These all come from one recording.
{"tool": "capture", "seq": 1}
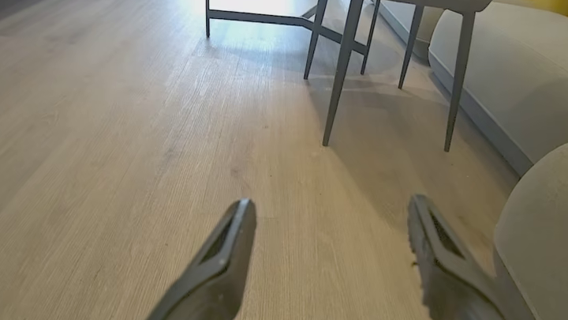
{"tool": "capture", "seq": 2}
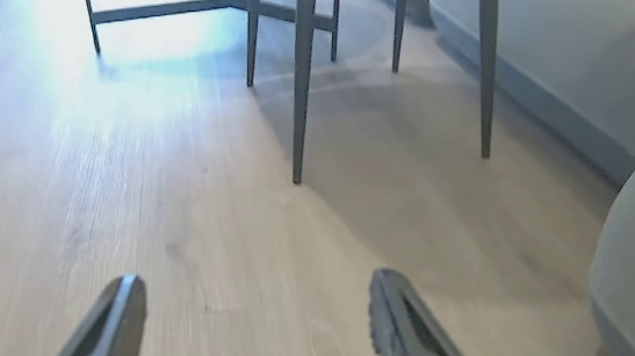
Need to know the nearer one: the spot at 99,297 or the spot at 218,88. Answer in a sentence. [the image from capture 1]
The nearer one is the spot at 99,297.
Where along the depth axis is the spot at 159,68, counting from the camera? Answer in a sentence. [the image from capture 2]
It's about 1.59 metres away.
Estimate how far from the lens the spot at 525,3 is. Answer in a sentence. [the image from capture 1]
The camera is 1.68 metres from the spot at 525,3.
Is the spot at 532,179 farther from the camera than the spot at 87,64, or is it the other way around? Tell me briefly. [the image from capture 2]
The spot at 87,64, I'd say.
